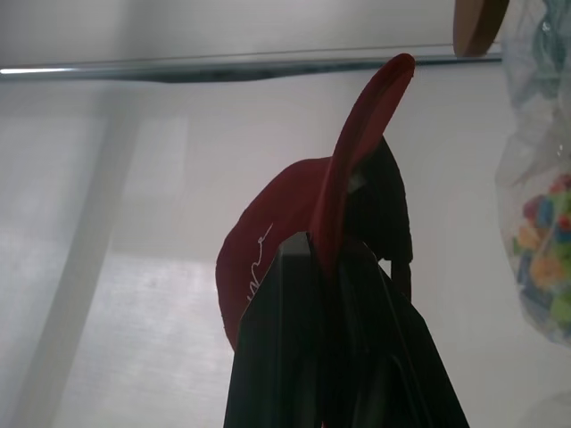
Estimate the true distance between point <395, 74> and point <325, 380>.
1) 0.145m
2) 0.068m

2

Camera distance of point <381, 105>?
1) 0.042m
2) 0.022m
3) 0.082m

3

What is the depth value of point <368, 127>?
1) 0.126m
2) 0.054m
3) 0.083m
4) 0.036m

3

